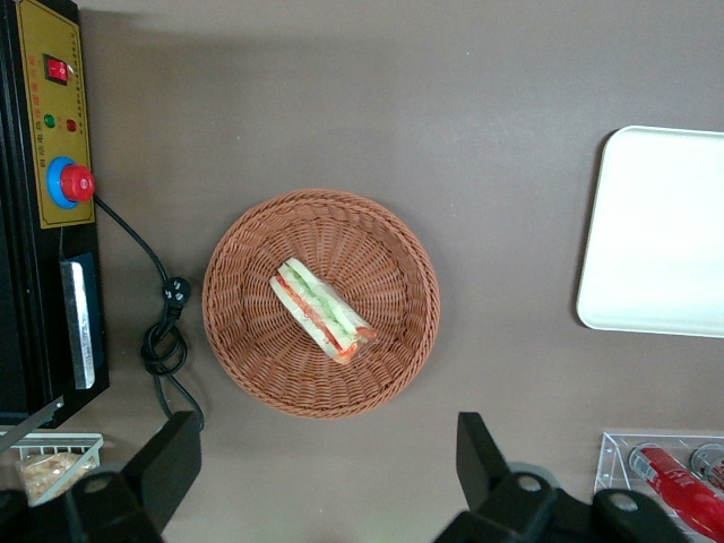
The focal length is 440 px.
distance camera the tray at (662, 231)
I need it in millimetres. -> 573
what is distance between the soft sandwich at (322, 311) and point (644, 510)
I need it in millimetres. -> 418
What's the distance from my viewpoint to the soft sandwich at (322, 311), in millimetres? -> 496
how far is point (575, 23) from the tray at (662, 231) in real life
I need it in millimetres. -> 286
